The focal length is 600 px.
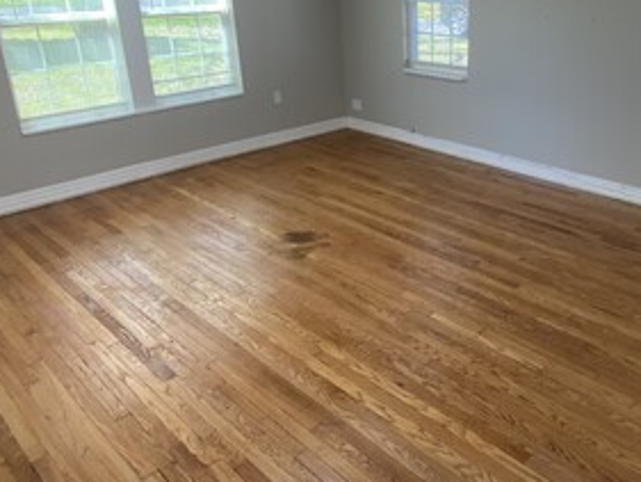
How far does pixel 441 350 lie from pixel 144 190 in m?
2.90

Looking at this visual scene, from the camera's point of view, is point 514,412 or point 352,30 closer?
point 514,412

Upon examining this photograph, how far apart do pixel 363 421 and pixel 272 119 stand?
3.77 meters

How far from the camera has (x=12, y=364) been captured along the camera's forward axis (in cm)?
289

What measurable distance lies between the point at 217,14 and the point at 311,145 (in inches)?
52.6

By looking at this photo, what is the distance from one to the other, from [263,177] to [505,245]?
2135 millimetres

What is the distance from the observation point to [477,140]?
4.79 metres

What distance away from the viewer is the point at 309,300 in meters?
3.09

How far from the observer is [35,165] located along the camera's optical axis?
180 inches

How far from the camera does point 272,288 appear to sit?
322 cm

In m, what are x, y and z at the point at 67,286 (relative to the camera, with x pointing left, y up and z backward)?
(1.22, -0.20, -3.47)

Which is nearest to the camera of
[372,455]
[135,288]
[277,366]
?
[372,455]

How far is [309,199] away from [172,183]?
1144 mm

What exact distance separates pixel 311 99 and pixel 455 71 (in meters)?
1.51

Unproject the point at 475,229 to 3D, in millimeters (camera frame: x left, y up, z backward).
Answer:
(-987, 78, -3652)

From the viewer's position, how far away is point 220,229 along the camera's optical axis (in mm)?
3971

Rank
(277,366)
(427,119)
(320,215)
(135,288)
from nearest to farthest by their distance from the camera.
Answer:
(277,366), (135,288), (320,215), (427,119)

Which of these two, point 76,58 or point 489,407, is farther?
point 76,58

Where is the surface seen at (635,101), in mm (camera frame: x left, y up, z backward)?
(-2079, 917, -3562)

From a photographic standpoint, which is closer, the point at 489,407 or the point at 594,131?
the point at 489,407

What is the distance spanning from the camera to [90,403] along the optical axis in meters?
2.59

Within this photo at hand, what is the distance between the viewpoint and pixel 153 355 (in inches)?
111

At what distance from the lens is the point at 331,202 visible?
14.0 feet
